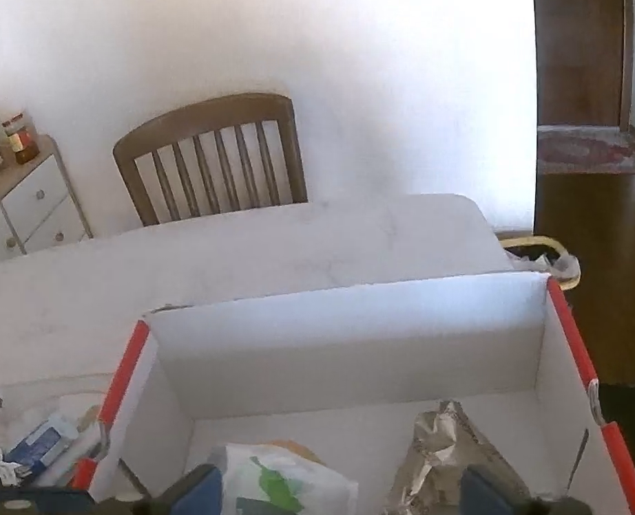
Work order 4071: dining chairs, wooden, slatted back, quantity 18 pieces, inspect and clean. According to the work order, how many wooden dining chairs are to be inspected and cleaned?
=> The work order lists 18 pieces.
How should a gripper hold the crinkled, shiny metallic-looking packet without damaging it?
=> Gently, with a light pinch
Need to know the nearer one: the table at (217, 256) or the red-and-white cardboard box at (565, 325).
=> The red-and-white cardboard box is nearer.
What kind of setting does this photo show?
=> It shows an indoor room in a home, with a table and a wooden chair near a white wall.
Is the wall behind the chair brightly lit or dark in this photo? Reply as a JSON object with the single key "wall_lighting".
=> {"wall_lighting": "bright"}
